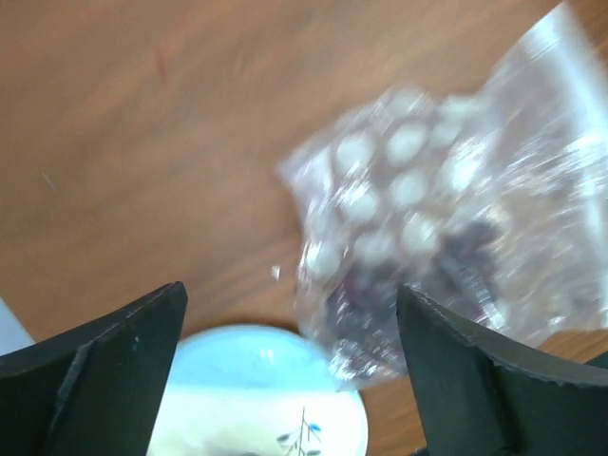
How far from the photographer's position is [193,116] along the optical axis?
296 mm

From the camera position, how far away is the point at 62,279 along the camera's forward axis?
0.319 m

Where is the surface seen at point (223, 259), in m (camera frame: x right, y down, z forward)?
(-0.074, 0.024, 0.316)

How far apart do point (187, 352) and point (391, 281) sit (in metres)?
0.187

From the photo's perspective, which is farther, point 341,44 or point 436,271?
point 436,271

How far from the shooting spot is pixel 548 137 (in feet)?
0.976

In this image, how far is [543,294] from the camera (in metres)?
0.319

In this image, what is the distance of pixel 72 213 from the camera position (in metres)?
0.309

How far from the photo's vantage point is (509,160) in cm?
30.0

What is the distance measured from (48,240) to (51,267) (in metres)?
0.023

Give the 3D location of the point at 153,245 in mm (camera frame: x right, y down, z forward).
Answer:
(-133, 12, 314)

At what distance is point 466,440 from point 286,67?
276 millimetres

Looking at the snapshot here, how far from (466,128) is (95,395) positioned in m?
0.301

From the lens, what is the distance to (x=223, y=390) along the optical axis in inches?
12.82

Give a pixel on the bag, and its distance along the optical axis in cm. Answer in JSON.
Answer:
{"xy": [446, 218], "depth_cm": 30.7}

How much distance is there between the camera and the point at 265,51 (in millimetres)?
288
